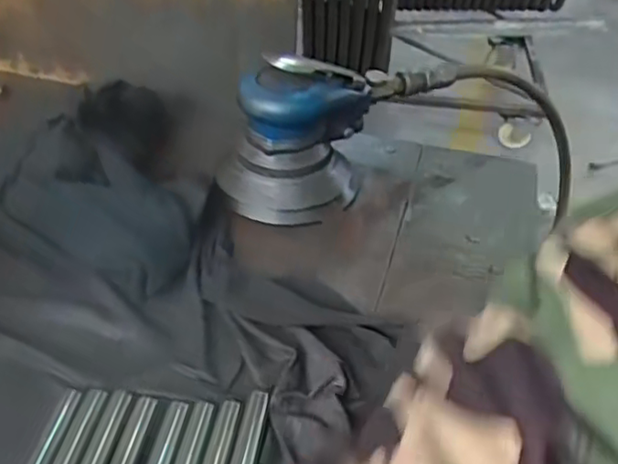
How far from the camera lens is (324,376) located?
1.223 feet

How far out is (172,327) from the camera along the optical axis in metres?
0.405

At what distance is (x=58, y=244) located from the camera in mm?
437

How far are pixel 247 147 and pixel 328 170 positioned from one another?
0.071m

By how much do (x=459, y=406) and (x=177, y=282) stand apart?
233mm

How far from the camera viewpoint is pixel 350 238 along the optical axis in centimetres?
48.1

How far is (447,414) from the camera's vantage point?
23.5 centimetres

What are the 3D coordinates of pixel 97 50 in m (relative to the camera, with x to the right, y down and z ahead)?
(-0.204, -0.175, 0.605)

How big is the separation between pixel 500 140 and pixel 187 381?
169.0 cm

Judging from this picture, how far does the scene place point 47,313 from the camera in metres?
0.407

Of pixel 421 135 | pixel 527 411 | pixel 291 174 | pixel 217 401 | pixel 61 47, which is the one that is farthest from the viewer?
pixel 421 135

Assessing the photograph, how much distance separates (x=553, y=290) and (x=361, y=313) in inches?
6.96

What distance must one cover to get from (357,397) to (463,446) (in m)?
0.145

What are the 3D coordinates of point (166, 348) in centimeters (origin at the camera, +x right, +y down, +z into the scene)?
(-8.9, 7.3, 39.2)

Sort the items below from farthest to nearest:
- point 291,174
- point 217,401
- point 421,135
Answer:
point 421,135 > point 291,174 > point 217,401

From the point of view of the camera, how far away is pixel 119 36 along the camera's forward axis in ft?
1.935

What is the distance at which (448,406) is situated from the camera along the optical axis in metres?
0.238

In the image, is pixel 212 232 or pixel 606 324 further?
pixel 212 232

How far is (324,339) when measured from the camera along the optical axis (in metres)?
0.397

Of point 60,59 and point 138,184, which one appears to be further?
point 60,59

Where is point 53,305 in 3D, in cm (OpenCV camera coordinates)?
(-16.8, 4.8, 41.3)

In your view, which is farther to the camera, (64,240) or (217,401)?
(64,240)

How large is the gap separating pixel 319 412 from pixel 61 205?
22.9cm
